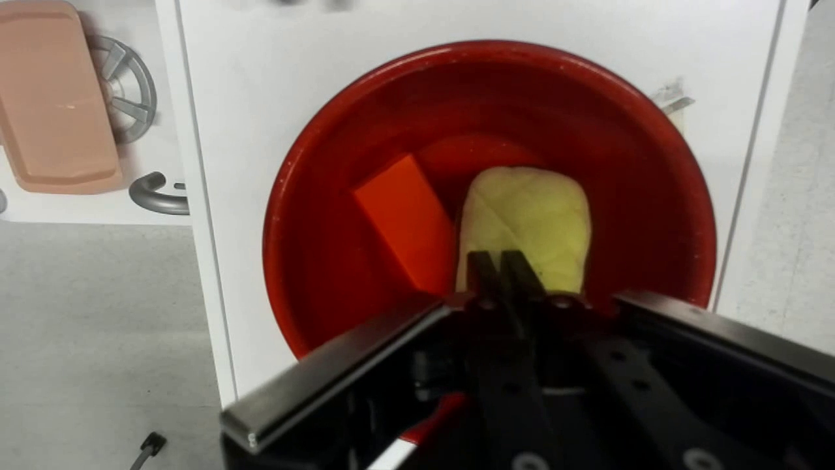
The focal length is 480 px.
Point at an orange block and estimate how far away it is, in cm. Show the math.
Location: (395, 196)
Edges: (380, 171), (452, 283)
Span in the image = sqrt((452 - 380)^2 + (283 - 171)^2) = 133 px
Real span: about 5.9 cm
Depth = focal length * real span / span in the image = 480 * 5.9 / 133 = 21.3 cm
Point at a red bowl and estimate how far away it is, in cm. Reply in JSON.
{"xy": [479, 105], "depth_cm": 19.1}
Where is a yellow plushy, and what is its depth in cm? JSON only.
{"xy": [526, 204], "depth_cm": 18.4}
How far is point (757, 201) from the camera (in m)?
0.201
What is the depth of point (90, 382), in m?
1.342
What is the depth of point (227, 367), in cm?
25.8
